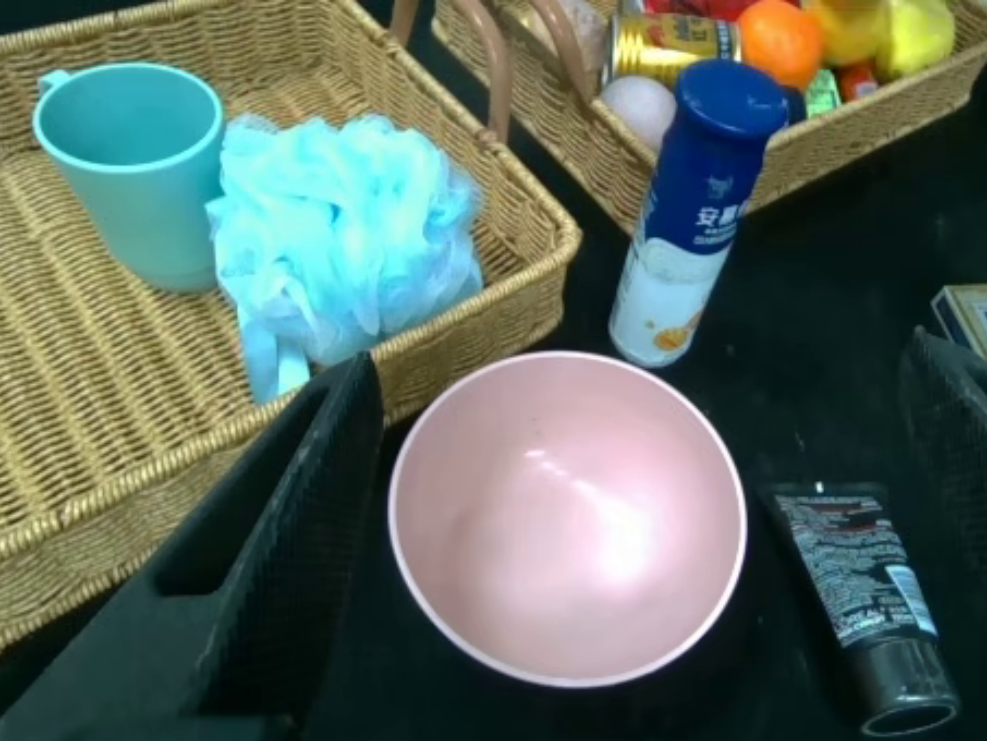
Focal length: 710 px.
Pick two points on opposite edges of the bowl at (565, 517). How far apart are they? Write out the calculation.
True size ≈ 14.9 cm
Opposite edges: (388, 519), (746, 519)
Size in pixels = 746 - 388 = 358 px
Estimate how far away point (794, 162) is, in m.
0.493
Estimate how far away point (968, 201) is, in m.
0.549
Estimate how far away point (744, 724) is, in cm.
32.1
